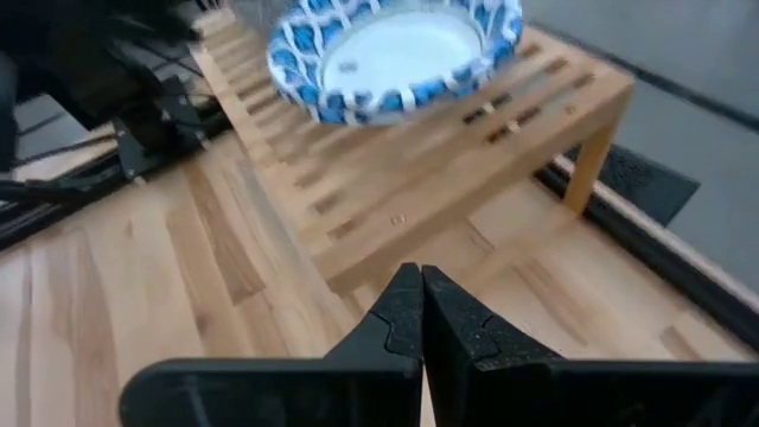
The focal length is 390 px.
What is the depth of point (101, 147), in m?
0.619
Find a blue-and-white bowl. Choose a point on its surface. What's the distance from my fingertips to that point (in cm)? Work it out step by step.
Where the fingertips would meet: pixel (422, 281), depth ≈ 10.9 cm
Blue-and-white bowl: pixel (372, 58), depth ≈ 32.3 cm
Ahead = object depth - fingertip depth = 32.3 - 10.9 = 21.4 cm
Right of the fingertips ≈ -2.0 cm
Down from the fingertips ≈ -14.9 cm
Distance = √(ahead² + right² + down²) = √(21.4² + (-2.0)² + (-14.9)²) = 26.2 cm
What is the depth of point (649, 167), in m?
0.730
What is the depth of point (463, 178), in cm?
25.1
